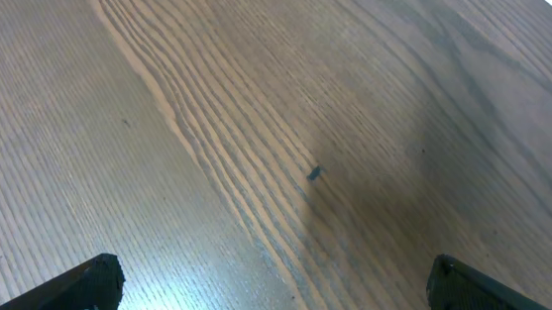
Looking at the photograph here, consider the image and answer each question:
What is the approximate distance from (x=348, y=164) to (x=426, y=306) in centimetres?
12.1

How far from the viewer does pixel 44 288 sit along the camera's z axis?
7.0 centimetres

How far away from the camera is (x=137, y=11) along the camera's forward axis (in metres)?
0.319

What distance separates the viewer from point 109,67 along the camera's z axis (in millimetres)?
300

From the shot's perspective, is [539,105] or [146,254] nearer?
[146,254]

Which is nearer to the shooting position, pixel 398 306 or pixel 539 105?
pixel 398 306

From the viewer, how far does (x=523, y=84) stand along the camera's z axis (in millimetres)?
293

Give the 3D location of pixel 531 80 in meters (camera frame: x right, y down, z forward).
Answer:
(0.231, -0.067, 0.294)

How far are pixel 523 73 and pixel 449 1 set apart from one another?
98 mm

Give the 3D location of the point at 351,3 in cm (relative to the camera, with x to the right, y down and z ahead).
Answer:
(7.5, -15.0, 32.2)

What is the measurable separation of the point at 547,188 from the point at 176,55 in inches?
13.40

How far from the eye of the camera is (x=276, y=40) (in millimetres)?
309

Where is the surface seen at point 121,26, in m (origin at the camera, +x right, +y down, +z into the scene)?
(-0.153, -0.127, 0.314)

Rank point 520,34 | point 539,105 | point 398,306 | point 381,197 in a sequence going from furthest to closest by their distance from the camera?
point 520,34 → point 539,105 → point 381,197 → point 398,306

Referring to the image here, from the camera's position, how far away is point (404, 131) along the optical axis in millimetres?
281

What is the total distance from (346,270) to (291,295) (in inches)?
1.79

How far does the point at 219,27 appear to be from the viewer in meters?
0.313

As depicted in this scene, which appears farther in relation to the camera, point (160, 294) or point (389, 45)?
point (389, 45)

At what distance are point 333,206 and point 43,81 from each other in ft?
0.947

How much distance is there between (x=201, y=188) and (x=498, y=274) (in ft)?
0.789

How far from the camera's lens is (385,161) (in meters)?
0.272

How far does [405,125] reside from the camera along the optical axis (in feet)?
0.926

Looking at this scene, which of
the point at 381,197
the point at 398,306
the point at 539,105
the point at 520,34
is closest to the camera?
the point at 398,306
